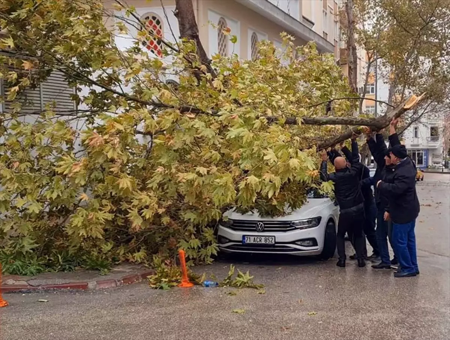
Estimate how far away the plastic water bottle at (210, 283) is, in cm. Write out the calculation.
Endpoints: (202, 283), (218, 283)
Actual span ≈ 23.4 cm
Apparent span = 218 − 202 = 16 px
Focal length ≈ 520 px
Distance = focal length × actual span ÷ apparent span = 520 × 23.4 ÷ 16 = 760.5 cm
